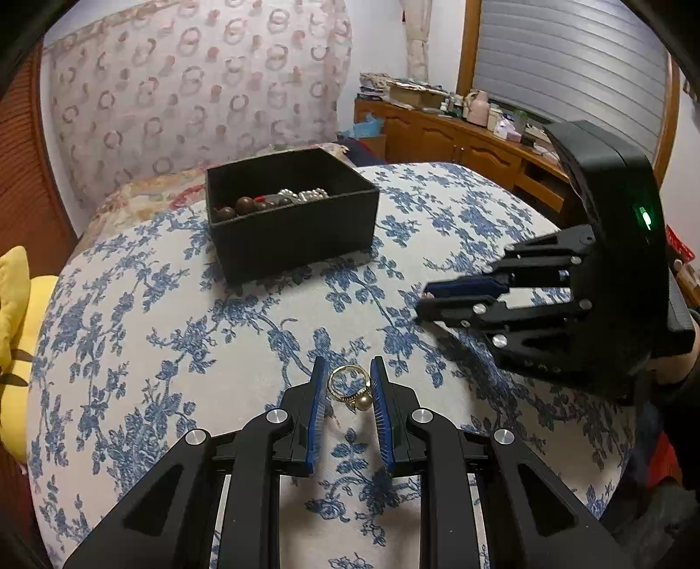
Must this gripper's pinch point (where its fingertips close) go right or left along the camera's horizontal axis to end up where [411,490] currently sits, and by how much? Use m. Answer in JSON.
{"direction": "right", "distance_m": 0.031}

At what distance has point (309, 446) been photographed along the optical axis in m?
0.070

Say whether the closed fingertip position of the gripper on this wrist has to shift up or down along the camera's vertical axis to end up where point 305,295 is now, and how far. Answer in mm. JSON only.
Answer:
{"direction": "up", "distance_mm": 37}

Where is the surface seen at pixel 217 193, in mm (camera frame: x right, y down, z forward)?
(-137, -108, 241)

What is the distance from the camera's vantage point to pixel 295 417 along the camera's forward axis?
0.081 meters

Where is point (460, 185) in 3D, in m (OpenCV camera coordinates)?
(0.172, -0.175, 0.368)

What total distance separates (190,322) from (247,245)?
7.0 centimetres

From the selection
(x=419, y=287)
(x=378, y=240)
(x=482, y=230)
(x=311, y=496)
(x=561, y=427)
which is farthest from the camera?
(x=482, y=230)

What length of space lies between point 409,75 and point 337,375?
2381 mm

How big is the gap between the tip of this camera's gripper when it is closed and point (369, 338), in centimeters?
4.4

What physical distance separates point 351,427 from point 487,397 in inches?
3.40

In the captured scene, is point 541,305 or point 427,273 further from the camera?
point 427,273

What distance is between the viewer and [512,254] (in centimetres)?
16.2

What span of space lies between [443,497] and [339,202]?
18.4 cm

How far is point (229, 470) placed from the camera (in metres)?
0.064

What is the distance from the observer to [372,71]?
1.699m

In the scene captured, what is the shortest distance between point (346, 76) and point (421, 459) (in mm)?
2424

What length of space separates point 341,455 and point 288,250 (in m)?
0.144

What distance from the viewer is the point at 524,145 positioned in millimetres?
1100

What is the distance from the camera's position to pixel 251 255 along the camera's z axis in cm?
18.3

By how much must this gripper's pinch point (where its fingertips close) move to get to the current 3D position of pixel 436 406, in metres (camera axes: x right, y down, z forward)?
(0.050, 0.028, 0.010)

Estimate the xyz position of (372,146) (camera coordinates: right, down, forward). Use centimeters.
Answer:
(16.8, -108.6, 171.1)

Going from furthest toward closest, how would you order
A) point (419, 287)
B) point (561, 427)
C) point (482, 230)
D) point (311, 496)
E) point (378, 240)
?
point (482, 230), point (378, 240), point (419, 287), point (561, 427), point (311, 496)

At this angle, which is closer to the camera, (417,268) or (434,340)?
(434,340)

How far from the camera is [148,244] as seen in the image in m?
0.231

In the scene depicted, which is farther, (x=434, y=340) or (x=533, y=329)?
(x=434, y=340)

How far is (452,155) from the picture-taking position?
1336mm
